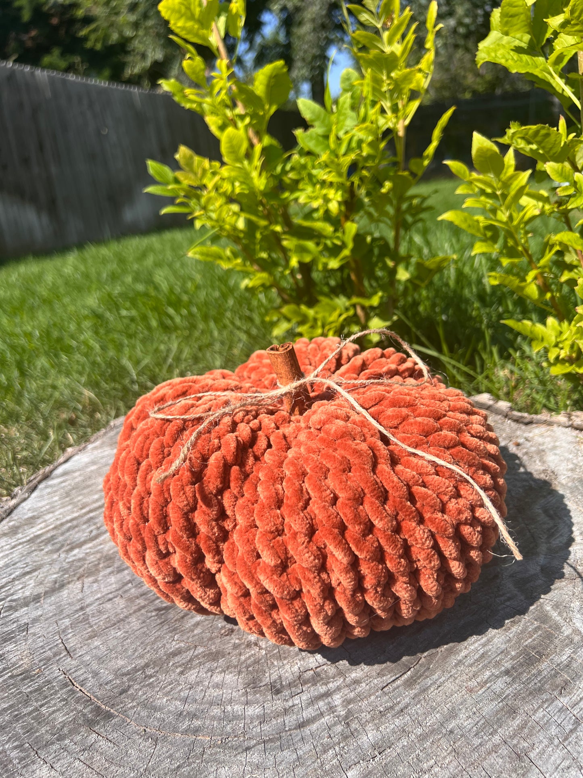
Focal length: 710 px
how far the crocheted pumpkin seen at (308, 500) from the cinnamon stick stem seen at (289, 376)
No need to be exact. 8 cm
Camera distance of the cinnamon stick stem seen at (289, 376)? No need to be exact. 40 cm
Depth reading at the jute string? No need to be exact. 38 cm
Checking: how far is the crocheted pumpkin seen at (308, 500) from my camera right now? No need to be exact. 36 cm
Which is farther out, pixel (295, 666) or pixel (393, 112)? pixel (393, 112)
